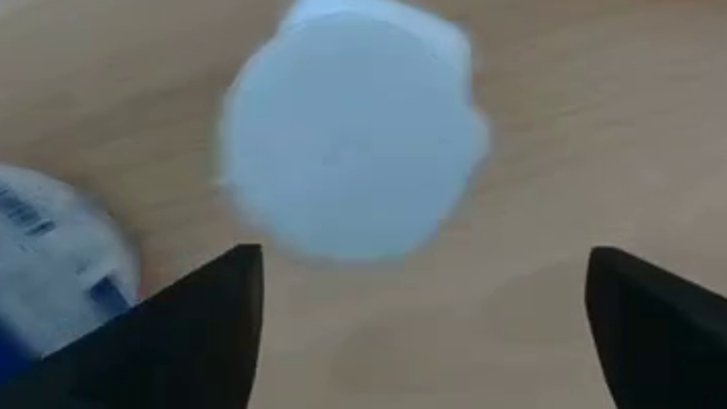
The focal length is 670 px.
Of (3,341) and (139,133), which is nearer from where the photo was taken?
(3,341)

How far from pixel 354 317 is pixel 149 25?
9.9 centimetres

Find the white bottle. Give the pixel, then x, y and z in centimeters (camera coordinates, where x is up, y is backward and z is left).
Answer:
(356, 118), at (1.3, -9.9, 0.1)

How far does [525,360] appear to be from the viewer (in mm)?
197

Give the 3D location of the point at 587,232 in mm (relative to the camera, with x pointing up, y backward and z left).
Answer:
(-8, -188, -63)

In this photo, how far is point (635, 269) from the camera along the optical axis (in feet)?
0.31

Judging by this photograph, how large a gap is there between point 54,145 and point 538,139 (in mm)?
134

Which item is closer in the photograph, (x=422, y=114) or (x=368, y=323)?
(x=422, y=114)

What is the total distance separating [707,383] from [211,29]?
0.15m

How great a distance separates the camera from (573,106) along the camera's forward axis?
0.592 ft

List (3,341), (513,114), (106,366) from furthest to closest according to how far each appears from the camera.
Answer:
(513,114), (3,341), (106,366)

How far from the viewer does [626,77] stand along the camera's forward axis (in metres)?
0.18

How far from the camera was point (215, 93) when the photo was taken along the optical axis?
0.600 ft

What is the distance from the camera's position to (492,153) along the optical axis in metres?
0.18

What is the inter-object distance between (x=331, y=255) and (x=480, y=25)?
9.6 centimetres

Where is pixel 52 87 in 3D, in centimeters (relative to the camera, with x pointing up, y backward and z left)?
(3.2, -18.4, 8.6)

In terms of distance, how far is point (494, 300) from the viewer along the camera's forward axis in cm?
19.3

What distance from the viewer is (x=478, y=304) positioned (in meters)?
0.19
